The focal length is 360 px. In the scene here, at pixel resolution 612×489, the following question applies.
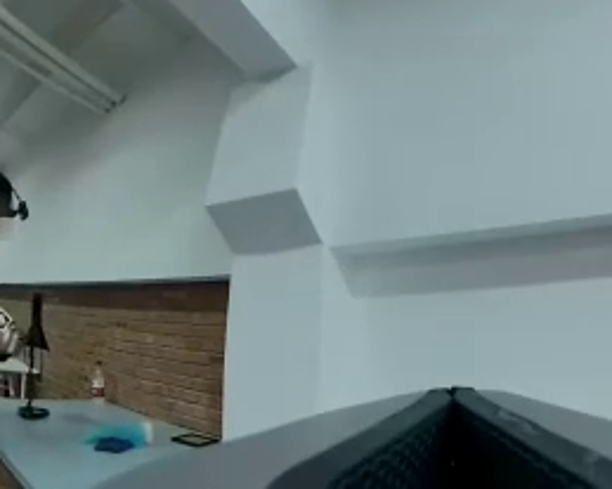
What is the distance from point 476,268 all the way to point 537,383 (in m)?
0.397

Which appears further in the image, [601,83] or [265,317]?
[265,317]

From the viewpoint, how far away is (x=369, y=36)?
1.350 meters

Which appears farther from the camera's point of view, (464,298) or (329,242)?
(329,242)

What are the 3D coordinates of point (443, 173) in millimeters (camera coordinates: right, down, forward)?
(396, -213, 993)

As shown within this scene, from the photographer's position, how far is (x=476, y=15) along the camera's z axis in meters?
1.081

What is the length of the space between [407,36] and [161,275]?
1.479m

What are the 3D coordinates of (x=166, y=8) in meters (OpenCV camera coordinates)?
(-1.007, -1.479, 2.166)

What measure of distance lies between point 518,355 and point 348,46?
1361 mm

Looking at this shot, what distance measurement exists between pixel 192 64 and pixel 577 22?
2164 millimetres

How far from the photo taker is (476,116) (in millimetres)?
976

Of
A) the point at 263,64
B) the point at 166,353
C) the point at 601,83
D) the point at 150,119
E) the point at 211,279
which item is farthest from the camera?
the point at 150,119

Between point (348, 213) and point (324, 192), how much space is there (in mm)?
109

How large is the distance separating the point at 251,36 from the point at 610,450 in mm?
1360

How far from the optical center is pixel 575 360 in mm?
773

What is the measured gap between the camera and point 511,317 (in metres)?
0.912

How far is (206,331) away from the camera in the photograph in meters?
1.640

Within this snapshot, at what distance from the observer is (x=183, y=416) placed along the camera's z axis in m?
1.622

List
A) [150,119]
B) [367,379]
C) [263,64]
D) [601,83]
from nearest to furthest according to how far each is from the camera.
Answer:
[601,83] < [367,379] < [263,64] < [150,119]

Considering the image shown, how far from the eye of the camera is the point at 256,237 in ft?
4.165

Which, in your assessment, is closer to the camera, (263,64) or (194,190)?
(263,64)

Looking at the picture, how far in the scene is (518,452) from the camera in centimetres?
6.7

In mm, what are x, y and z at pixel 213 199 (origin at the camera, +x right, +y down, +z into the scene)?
(-317, -149, 1277)
